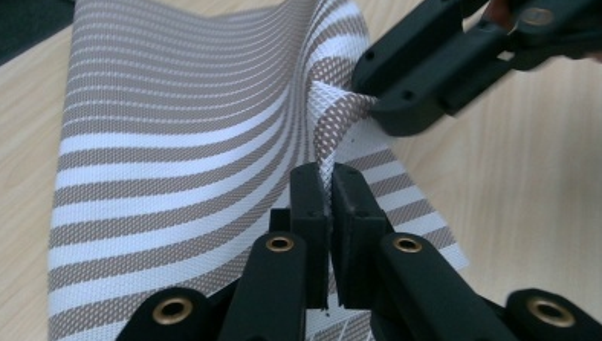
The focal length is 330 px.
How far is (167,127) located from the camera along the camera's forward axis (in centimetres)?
24.2

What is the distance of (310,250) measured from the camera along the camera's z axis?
0.08 meters

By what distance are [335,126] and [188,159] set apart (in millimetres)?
159

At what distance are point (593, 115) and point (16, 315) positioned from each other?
0.42 metres

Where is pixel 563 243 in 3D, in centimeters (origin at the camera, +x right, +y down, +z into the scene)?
(16.4, 4.6, 21.0)

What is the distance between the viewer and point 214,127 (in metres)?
0.25

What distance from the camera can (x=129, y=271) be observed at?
0.599 feet

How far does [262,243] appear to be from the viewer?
0.237 feet

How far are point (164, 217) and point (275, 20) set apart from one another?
0.742 ft

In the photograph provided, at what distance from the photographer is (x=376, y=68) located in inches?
4.33

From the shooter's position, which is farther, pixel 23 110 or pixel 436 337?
pixel 23 110

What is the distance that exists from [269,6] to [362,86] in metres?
0.28

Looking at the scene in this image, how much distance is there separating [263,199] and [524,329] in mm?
173

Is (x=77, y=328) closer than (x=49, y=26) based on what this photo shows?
Yes

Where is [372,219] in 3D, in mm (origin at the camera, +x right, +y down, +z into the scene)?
(16, 11, 77)

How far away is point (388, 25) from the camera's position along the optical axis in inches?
13.33

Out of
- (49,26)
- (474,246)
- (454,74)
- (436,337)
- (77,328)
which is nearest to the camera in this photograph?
(436,337)

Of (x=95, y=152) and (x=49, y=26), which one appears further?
(x=49, y=26)

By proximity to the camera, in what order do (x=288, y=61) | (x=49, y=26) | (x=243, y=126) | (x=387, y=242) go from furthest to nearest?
(x=49, y=26) > (x=288, y=61) > (x=243, y=126) > (x=387, y=242)

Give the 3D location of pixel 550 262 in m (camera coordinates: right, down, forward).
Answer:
(0.151, 0.056, 0.203)

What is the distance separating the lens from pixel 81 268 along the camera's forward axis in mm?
178

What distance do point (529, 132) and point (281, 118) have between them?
19.5 cm

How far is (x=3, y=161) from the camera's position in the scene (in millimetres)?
226
